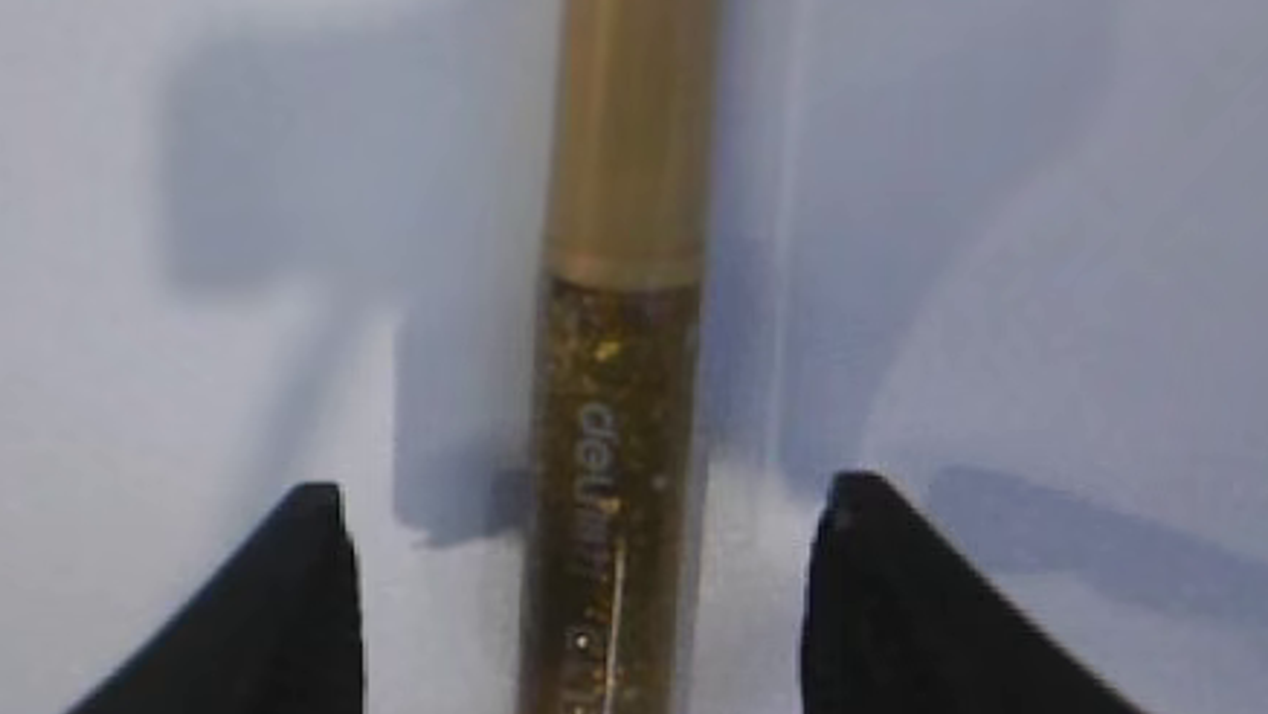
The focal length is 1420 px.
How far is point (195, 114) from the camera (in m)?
0.13
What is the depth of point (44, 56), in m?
0.14
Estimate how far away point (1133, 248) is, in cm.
12.4
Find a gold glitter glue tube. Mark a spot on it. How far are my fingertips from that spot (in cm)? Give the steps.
Where the fingertips would meet: at (575, 520), depth ≈ 12.1 cm
Gold glitter glue tube: at (631, 158), depth ≈ 11.5 cm
Ahead = object depth − fingertip depth = 11.5 − 12.1 = -0.6 cm
Right of the fingertips ≈ 0.5 cm
Down from the fingertips ≈ -3.1 cm
Total distance = √(ahead² + right² + down²) = √((-0.6)² + 0.5² + (-3.1)²) = 3.2 cm
